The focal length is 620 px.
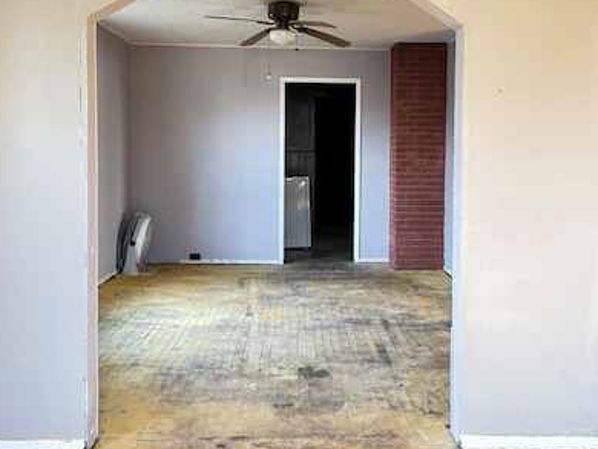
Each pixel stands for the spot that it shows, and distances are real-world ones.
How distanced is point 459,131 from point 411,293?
3565mm

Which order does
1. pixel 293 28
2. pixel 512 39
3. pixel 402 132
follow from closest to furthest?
pixel 512 39 → pixel 293 28 → pixel 402 132

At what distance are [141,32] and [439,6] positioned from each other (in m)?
4.84

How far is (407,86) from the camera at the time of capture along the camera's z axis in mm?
7210

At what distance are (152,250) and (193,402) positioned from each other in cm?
452

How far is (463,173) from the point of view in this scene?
2.80 metres

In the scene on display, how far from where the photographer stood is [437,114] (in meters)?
7.26

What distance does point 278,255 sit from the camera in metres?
7.85

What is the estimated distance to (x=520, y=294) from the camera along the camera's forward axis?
2.86m

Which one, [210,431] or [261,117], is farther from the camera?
[261,117]

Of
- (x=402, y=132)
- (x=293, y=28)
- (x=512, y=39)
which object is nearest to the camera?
(x=512, y=39)

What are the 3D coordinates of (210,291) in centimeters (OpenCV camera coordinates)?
(-87, 66, 631)

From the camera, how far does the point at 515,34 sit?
2.71 meters

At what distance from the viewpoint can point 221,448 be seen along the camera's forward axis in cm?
298

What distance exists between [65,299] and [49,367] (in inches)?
12.1

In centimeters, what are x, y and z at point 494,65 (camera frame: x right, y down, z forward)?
(89, -73, 274)

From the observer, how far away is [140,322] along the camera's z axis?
517cm

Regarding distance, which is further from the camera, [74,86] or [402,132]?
[402,132]

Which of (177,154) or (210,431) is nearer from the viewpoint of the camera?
(210,431)

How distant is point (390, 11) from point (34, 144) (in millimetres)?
3581

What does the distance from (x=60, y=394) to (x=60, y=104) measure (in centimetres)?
129

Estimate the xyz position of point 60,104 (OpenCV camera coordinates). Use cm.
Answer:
(-105, -53, 277)

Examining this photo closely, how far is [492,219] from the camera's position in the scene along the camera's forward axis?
111 inches
